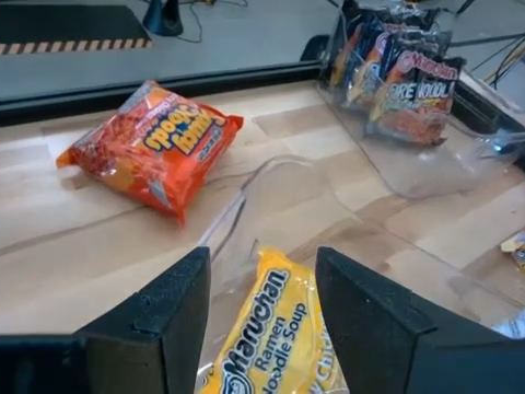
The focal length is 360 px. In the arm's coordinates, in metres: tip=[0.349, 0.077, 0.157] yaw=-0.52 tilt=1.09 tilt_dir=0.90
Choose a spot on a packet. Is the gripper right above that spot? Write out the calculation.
Packet: at (260, 327)
Where the gripper would land: (180, 390)
Offset right in the picture ≈ 0.045 m
Offset up in the picture ≈ 0.033 m
Picture right, in the arm's axes = (cos(yaw), sin(yaw)) = (cos(-0.52), sin(-0.52)) = (0.868, -0.497)
Picture up, in the arm's axes = (-sin(yaw), cos(yaw)) = (0.497, 0.868)
Move = offset right × picture right + offset up × picture up = 0.045 × (0.868, -0.497) + 0.033 × (0.497, 0.868) = (0.055, 0.006) m
New position = tip + move = (0.349, 0.077) + (0.055, 0.006) = (0.404, 0.083) m
Length of the move = √(0.055² + 0.006²) = 0.055 m
Lined up (within 0.02 m)? 0.055 ≥ 0.02, so no
